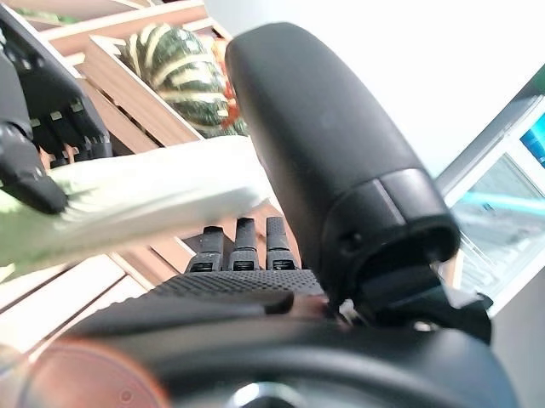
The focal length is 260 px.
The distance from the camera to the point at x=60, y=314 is 350 mm.
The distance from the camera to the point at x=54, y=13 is 436 mm.
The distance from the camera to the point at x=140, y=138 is 386 mm.
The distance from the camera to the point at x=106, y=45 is 364 mm.
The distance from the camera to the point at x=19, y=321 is 324 mm.
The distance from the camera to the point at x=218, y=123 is 404 mm.
